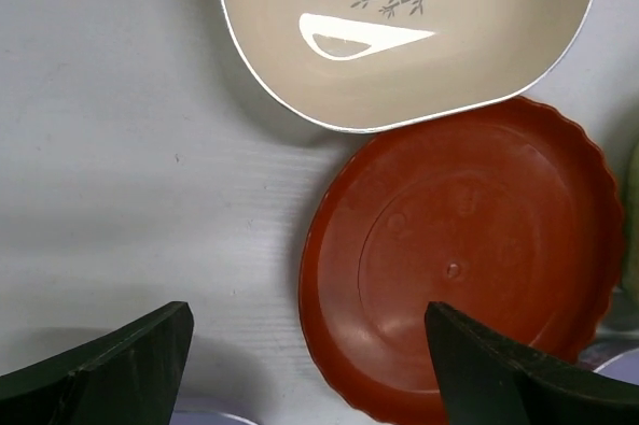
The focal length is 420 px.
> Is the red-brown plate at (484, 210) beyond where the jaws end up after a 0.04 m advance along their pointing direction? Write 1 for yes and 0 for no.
1
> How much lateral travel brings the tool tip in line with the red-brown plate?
0.088 m to the right.
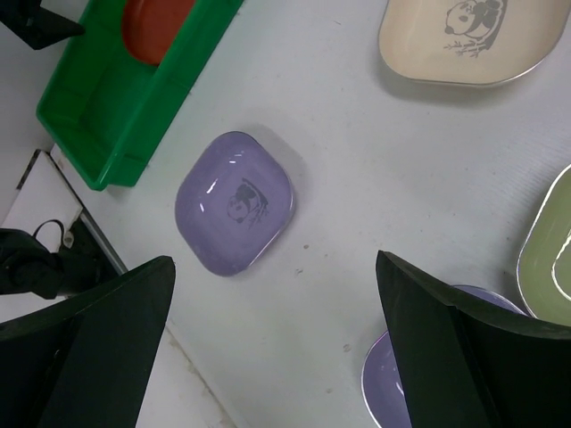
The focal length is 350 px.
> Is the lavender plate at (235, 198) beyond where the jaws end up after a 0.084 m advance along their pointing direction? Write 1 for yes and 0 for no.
1
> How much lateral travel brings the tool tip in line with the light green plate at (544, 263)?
0.203 m to the right.
